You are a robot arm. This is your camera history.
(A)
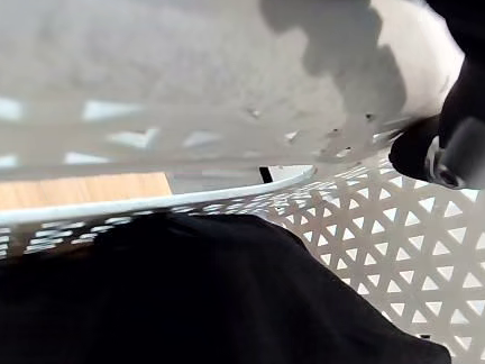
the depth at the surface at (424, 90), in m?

0.112

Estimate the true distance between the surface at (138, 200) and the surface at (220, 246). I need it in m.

0.038

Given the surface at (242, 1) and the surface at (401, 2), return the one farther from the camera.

surface at (401, 2)

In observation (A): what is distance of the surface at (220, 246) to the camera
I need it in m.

0.148

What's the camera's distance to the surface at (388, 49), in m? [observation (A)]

0.098

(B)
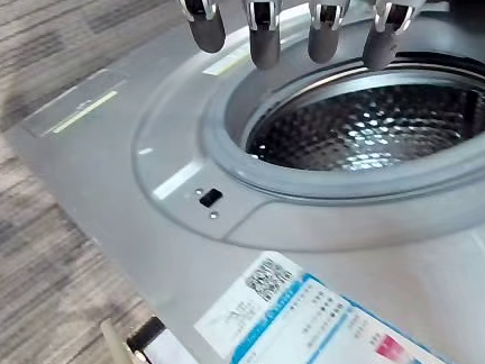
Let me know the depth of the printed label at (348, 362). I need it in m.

0.131

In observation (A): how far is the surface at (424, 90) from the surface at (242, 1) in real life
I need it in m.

0.075

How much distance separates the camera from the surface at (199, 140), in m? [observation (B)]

0.342

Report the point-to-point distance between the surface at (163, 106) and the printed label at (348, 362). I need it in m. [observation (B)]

0.366

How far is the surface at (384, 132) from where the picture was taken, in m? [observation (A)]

0.124

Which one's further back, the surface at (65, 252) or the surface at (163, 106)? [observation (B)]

surface at (65, 252)

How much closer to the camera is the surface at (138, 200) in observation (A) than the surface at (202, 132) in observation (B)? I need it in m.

0.214

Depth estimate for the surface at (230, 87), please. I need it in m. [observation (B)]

0.433

